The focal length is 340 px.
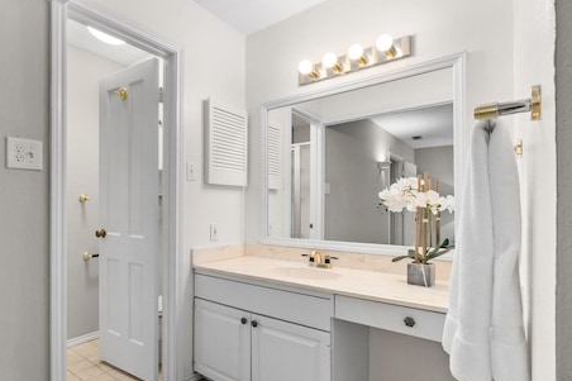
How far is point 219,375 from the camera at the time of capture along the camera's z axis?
183 cm

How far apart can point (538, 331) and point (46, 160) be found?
1.59m

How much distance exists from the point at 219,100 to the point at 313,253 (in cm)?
119

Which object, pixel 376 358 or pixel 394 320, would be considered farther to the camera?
pixel 376 358

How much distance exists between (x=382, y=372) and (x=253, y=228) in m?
1.18

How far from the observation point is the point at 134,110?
2145mm

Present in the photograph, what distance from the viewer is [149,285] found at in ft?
6.44

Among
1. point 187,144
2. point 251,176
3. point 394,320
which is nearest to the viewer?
point 394,320

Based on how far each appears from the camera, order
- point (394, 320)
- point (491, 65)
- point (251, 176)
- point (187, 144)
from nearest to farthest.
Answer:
1. point (394, 320)
2. point (491, 65)
3. point (187, 144)
4. point (251, 176)

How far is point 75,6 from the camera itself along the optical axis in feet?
4.97

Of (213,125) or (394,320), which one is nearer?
(394,320)

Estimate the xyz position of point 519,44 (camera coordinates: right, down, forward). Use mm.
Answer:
(754, -468, 1280)

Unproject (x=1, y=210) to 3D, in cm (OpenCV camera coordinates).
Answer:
(-108, 8, 113)

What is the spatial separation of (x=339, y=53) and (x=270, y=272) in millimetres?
1363

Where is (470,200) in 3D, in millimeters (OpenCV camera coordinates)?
(379, 27, 769)

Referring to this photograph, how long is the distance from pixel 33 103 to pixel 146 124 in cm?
83

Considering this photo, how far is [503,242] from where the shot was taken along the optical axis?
0.72m

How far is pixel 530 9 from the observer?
791mm

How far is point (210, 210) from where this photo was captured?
7.10 ft

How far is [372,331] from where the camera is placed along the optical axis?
1.87m

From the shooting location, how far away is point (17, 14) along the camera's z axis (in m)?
1.24

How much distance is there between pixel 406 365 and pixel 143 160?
1.92 metres

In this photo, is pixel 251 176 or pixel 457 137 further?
pixel 251 176
